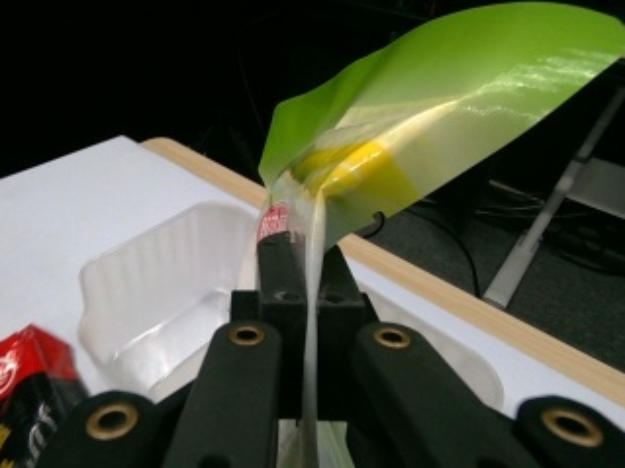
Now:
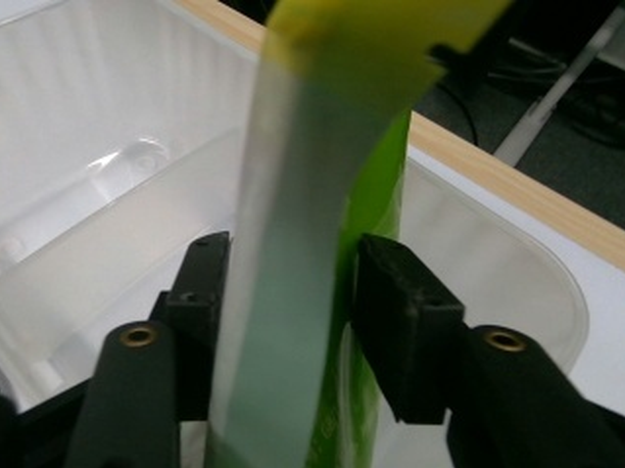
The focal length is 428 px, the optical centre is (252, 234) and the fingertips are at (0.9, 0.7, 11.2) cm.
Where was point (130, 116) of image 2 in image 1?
[208, 275]
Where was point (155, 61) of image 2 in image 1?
[231, 240]
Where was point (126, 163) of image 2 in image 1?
[203, 306]
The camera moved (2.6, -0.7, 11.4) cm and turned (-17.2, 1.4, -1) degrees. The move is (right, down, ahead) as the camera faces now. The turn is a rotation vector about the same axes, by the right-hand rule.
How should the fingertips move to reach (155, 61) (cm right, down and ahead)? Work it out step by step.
Same point in image 1: (231, 240)
Lens distortion: small
Without the rotation = (231, 240) rotated by (17.2, -1.4, 1) degrees = (220, 107)
Shift in x = 220 - 155 = 65 px
Pixels from centre = 220 - 252 = -32 px
Depth = (focal length · move right - pixels from centre · move ahead) / shift = (428 · 2.6 - (-32) · 11.4) / 65 = (1112.8 - (-364.8)) / 65 = 1477.6 / 65 = 22.7 cm
Right of the camera = (x - centre x) · depth / focal length = (155 - 252) · 22.7 / 428 = -5.1 cm
Down from the camera = (y - centre y) · depth / focal length = (61 - 234) · 22.7 / 428 = -9.2 cm
Offset = (right, down, depth) - fingertips = (-5.1, -9.2, 22.7) - (0.9, 0.7, 11.2) = (-6.0, -9.9, 11.5) cm
Between the fingers? no
